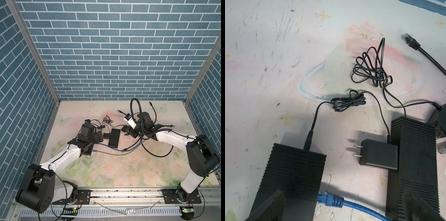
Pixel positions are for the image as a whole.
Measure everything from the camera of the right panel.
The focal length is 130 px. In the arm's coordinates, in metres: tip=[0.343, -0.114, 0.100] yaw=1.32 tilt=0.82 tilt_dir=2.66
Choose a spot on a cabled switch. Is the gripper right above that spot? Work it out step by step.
Cabled switch: pixel (293, 175)
Going straight down, the gripper lands at: (325, 182)
Gap right in the image ≈ -0.041 m
Gap up in the image ≈ 0.011 m
Image right, in the arm's axes = (cos(yaw), sin(yaw)) = (cos(1.32), sin(1.32)) = (0.248, 0.969)
Image up, in the arm's axes = (-sin(yaw), cos(yaw)) = (-0.969, 0.248)
Move = gap right × image right + gap up × image up = -0.041 × (0.248, 0.969) + 0.011 × (-0.969, 0.248) = (-0.021, -0.037) m
Target = tip + move = (0.343, -0.114) + (-0.021, -0.037) = (0.322, -0.151) m
Length of the move = √((-0.021)² + (-0.037)²) = 0.043 m
Lined up (within 0.02 m)? 0.043 ≥ 0.02, so no
